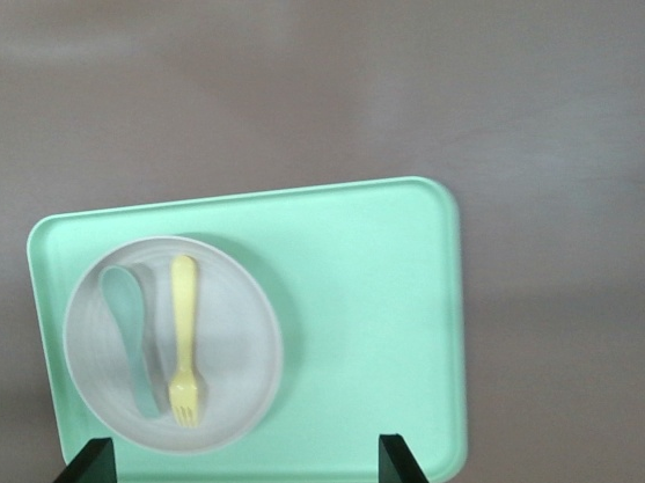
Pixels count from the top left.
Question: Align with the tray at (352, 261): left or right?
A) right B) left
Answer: A) right

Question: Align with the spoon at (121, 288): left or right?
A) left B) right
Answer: A) left

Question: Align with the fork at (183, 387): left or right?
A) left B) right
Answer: A) left

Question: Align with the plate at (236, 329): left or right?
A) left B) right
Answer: A) left

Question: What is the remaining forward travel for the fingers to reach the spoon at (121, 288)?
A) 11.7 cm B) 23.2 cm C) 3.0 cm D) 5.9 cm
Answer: B) 23.2 cm

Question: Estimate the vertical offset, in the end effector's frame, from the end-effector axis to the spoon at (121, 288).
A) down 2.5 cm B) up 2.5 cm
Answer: B) up 2.5 cm

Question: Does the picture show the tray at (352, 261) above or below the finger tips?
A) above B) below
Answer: A) above

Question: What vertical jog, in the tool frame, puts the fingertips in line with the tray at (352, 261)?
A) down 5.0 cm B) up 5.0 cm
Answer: B) up 5.0 cm

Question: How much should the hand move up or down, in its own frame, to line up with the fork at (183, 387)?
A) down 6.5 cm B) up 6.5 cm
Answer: A) down 6.5 cm

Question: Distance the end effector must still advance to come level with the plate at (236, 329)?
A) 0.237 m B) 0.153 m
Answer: A) 0.237 m

